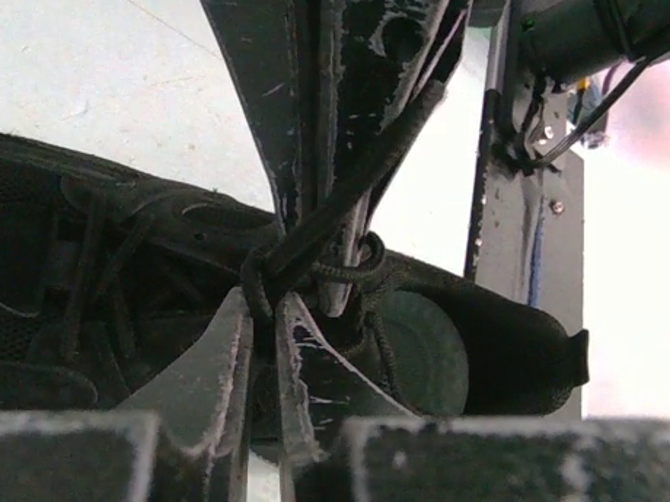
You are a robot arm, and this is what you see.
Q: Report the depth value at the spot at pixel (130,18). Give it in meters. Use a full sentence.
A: The distance between the lens and the spot at pixel (130,18) is 0.276 meters.
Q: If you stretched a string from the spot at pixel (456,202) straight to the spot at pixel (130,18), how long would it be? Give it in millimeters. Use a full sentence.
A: The segment joining the spot at pixel (456,202) and the spot at pixel (130,18) has a length of 231 millimeters.
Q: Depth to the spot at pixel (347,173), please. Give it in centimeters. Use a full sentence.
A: Along the camera's viewing axis, the spot at pixel (347,173) is 13.0 centimeters out.
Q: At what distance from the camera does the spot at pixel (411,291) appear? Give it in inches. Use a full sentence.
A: From the viewpoint of this photo, the spot at pixel (411,291) is 9.2 inches away.
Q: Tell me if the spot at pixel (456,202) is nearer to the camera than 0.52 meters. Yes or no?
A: Yes.
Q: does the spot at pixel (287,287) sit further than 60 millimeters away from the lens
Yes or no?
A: Yes.
